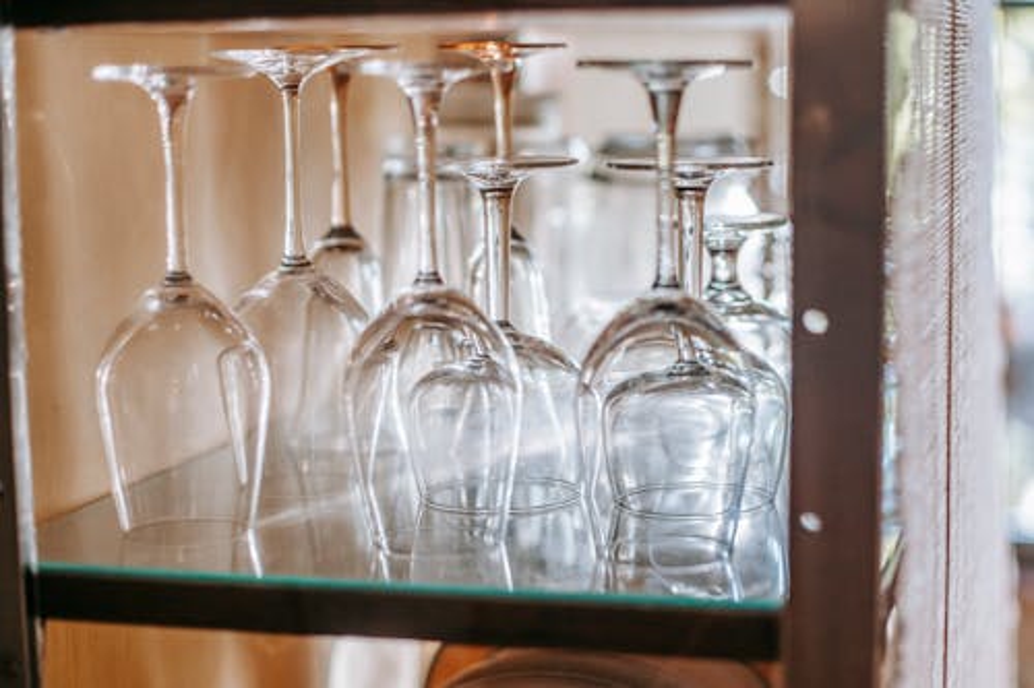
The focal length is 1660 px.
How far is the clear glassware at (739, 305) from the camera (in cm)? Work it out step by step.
Edges: (707, 217), (787, 386)
True size ≈ 12.8 cm
Size in the image = √((787 - 707)² + (386 - 217)²) = 187 px
Distance from the camera = focal length · true size / size in the image = 1660 · 12.8 / 187 = 113.6 cm
